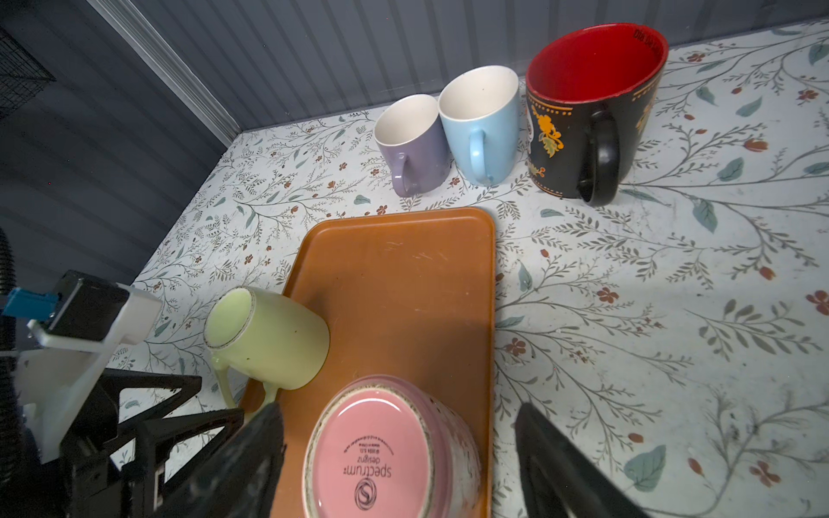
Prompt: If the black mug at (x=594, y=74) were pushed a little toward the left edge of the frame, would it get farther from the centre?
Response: No

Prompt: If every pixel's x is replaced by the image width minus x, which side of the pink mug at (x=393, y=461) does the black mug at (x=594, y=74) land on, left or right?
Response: Left

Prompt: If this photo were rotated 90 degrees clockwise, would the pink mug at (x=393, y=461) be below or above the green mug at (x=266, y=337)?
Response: Below

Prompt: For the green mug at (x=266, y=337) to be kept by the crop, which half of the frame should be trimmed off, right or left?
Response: Right

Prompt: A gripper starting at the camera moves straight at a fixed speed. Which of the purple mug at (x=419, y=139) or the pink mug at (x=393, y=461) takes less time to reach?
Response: The pink mug

